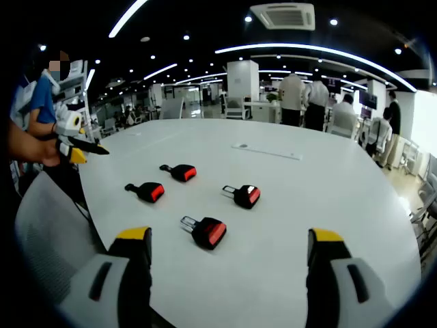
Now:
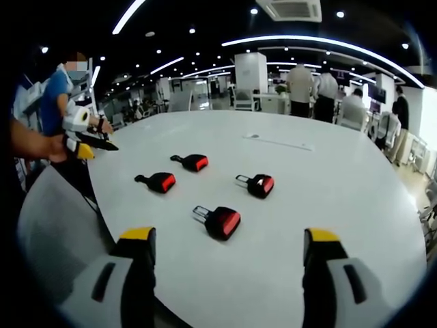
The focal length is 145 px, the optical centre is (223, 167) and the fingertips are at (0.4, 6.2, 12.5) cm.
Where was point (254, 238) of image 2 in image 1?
[240, 248]
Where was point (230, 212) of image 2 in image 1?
[216, 222]
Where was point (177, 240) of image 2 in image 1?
[165, 249]
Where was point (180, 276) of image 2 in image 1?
[169, 283]
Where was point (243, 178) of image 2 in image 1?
[230, 188]
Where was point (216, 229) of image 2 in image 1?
[203, 238]
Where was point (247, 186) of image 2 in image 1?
[233, 197]
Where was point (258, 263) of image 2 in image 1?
[244, 272]
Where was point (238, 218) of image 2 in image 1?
[224, 228]
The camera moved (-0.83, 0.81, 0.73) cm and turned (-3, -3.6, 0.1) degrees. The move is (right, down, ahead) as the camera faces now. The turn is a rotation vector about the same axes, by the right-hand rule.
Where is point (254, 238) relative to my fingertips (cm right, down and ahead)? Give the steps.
Same point in image 1: (240, 248)
Lens distortion: too large to triangulate
Depth: about 20.9 cm
Right of the camera: about 4.9 cm
Down from the camera: about 11.5 cm
From the fingertips = (right, down, depth) - fingertips = (4.9, 11.5, 20.9) - (0.4, 6.2, 12.5) = (4.5, 5.3, 8.4) cm
Between the fingers? no
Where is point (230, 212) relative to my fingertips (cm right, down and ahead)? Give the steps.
Same point in image 1: (216, 222)
Lens distortion: small
Corrected for the turn = (216, 222) rotated by (3, 3.6, -0.1) degrees = (225, 213)
Disparity in x = 225 - 230 = -5 px, too small to triangulate
Depth: about 22.8 cm
Right of the camera: about 1.1 cm
Down from the camera: about 7.3 cm
From the fingertips = (right, down, depth) - fingertips = (1.1, 7.3, 22.8) - (0.4, 6.2, 12.5) = (0.7, 1.1, 10.3) cm
Between the fingers? no
